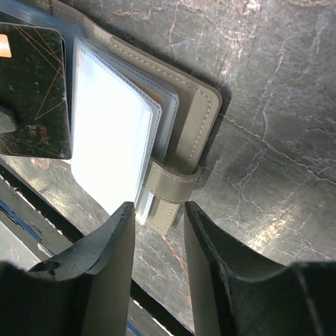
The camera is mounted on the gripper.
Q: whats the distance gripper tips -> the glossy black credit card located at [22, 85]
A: 95 millimeters
